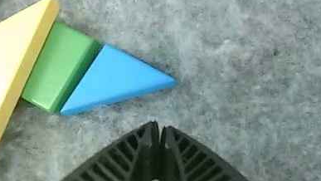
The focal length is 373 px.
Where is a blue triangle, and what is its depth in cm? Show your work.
Position in the image: (113, 79)
Opposite edges: (104, 46), (119, 101)
Size in the image = √((119 − 104)² + (101 − 46)²) = 57 px
True size ≈ 2.4 cm
Depth = focal length × true size ÷ size in the image = 373 × 2.4 ÷ 57 = 15.7 cm
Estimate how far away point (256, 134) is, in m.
0.146
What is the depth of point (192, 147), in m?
0.119
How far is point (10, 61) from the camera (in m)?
0.147
